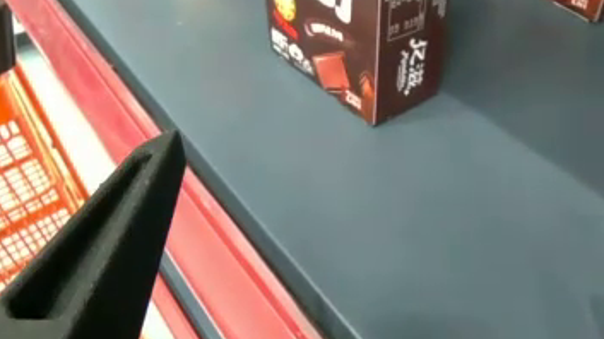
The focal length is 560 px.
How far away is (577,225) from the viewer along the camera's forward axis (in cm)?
23.4

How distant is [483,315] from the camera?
0.209 m

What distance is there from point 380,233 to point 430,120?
78mm

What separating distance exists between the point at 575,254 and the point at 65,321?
20.4 centimetres

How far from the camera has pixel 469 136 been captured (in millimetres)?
277

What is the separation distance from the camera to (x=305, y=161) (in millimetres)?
273

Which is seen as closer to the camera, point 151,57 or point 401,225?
point 401,225

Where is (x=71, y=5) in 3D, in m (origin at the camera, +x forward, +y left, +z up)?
(0.394, 0.153, 0.109)

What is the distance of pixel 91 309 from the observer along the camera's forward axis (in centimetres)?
8.6

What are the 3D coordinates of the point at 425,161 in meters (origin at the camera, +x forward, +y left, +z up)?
(0.268, -0.059, 0.004)

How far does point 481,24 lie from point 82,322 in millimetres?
321

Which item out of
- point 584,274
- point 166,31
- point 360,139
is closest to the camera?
point 584,274

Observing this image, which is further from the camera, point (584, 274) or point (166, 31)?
point (166, 31)

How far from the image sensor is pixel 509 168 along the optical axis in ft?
0.854

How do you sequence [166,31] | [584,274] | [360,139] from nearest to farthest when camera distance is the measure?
[584,274] < [360,139] < [166,31]

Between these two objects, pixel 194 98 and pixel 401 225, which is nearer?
pixel 401 225

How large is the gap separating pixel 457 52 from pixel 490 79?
30 millimetres

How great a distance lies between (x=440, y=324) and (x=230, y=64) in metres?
0.195

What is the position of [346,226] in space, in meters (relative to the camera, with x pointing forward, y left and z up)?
(0.244, -0.019, -0.024)

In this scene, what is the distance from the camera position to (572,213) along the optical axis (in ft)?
0.784

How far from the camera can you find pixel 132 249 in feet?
0.330

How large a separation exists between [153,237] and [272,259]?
0.135 meters

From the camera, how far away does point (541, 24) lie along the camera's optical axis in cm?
34.4
